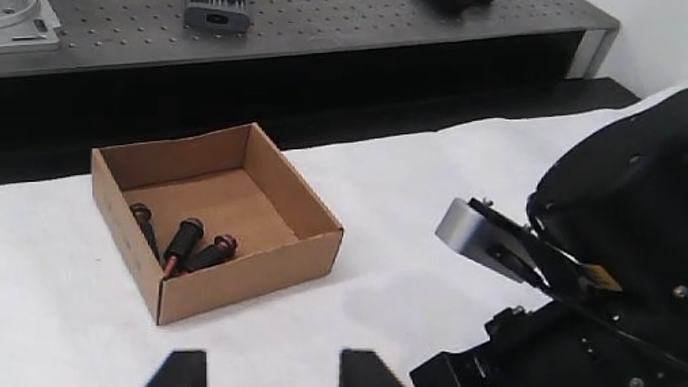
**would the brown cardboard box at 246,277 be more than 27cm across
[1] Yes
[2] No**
2

